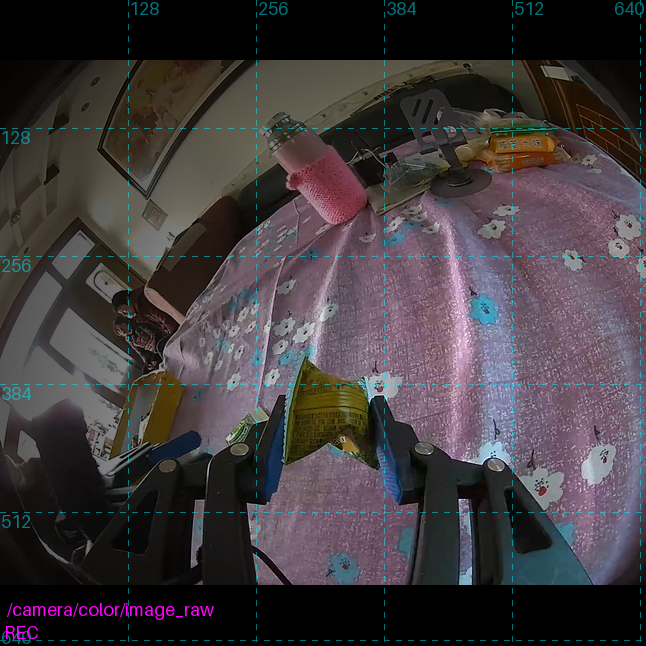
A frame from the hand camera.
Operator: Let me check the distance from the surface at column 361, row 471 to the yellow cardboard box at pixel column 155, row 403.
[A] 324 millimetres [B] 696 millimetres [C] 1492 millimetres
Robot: [A] 324 millimetres
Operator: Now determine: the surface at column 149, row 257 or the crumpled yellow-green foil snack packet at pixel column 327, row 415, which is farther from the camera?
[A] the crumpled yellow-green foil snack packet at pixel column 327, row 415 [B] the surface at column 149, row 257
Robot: [B] the surface at column 149, row 257
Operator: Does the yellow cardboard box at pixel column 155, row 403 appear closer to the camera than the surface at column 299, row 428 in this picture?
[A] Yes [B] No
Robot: [B] No
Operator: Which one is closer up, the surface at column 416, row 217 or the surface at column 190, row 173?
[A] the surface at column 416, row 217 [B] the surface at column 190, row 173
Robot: [A] the surface at column 416, row 217
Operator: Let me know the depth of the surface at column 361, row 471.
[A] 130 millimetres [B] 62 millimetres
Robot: [A] 130 millimetres
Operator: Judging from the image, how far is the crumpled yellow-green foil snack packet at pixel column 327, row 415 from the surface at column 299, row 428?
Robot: 13 millimetres.
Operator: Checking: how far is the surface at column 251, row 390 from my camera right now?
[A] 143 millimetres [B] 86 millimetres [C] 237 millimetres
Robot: [C] 237 millimetres
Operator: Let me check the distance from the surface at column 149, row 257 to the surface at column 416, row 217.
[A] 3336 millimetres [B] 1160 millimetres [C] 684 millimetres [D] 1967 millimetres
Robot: [A] 3336 millimetres
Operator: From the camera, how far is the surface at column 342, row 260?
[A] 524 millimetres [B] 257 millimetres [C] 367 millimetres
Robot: [B] 257 millimetres
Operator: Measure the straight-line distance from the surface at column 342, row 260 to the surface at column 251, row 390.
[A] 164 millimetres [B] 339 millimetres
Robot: [A] 164 millimetres
